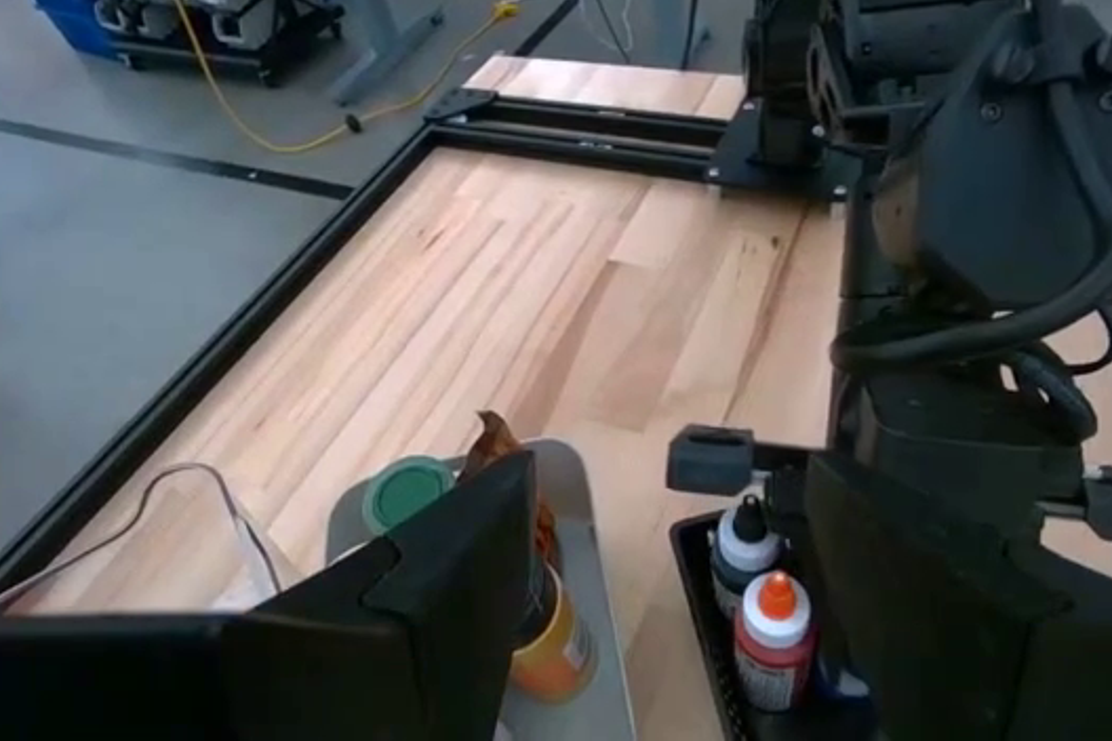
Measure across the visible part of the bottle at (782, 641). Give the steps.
Actual size ≈ 3.2 cm
Endpoints: (736, 641), (813, 641)
Apparent size = 813 - 736 = 77 px
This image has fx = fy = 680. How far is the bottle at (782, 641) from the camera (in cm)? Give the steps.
Distance from the camera = focal length × actual size / apparent size = 680 × 3.2 / 77 = 28.3 cm
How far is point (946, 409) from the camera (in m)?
0.20
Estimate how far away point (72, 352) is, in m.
1.88
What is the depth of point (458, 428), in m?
0.48
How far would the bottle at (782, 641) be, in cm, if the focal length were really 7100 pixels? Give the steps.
Distance from the camera = focal length × actual size / apparent size = 7100 × 3.2 / 77 = 295.1 cm
